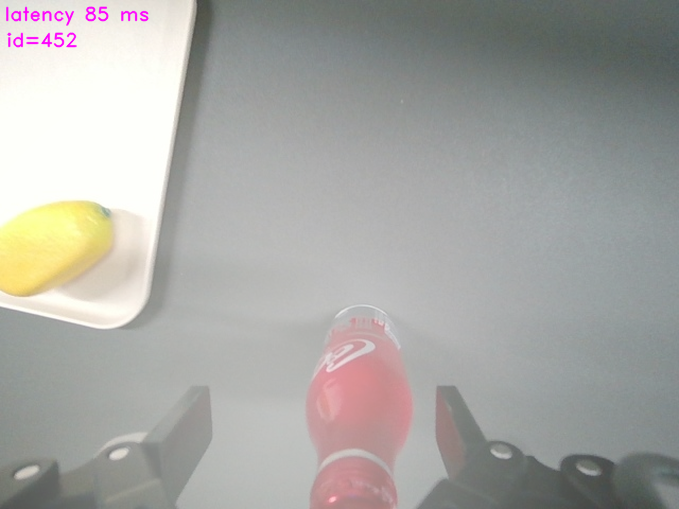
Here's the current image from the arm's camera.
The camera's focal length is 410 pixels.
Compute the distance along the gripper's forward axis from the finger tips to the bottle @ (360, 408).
The bottle @ (360, 408) lies ahead of the gripper tips, along the gripper axis, by 0.005 m.

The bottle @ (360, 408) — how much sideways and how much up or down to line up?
The sideways and vertical offset from the gripper's axis to the bottle @ (360, 408) is 0.016 m to the right and 0.008 m down.

